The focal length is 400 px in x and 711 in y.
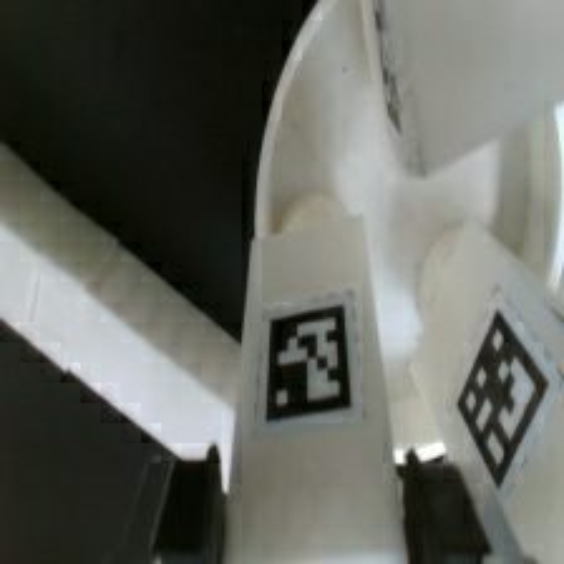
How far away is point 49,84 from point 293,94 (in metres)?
0.102

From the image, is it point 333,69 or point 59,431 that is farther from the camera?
point 59,431

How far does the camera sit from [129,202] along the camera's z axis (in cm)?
16.9

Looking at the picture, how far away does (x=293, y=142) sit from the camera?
143 millimetres

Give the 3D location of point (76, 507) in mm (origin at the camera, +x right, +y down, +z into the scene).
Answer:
(-106, 66, 203)

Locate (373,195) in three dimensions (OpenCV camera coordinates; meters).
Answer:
(0.034, -0.018, 0.152)

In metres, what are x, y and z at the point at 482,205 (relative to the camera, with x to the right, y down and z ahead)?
(0.073, -0.015, 0.149)

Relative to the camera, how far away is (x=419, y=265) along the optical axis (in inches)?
6.14

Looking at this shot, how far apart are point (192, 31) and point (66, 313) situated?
75 mm

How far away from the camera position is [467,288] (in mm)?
117

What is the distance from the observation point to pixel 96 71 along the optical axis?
15.9cm

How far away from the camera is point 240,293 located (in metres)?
0.174

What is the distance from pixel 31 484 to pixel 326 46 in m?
0.189

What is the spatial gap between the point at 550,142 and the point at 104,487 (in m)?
0.209

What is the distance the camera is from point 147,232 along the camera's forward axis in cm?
17.1

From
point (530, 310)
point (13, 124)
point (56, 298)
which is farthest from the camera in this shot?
point (13, 124)

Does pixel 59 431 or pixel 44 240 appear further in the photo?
pixel 59 431

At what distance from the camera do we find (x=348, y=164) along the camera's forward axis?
150 mm

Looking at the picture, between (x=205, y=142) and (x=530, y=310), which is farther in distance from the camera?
(x=205, y=142)

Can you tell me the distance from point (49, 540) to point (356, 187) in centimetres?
18.9

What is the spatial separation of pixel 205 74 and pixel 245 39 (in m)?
0.018

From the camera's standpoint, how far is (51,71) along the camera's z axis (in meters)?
0.160

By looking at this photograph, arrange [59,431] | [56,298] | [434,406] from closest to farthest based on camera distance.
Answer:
[434,406] → [56,298] → [59,431]
